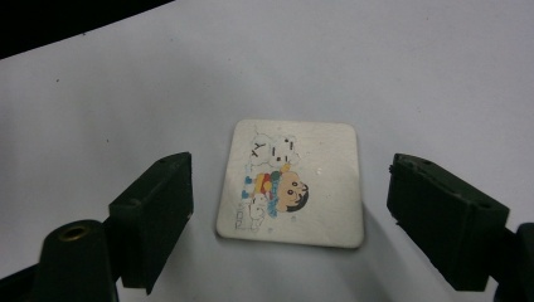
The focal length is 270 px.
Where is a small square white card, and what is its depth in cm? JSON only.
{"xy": [291, 198], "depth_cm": 11.5}
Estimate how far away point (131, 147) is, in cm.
14.1
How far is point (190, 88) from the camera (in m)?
0.158
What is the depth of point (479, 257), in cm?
6.1
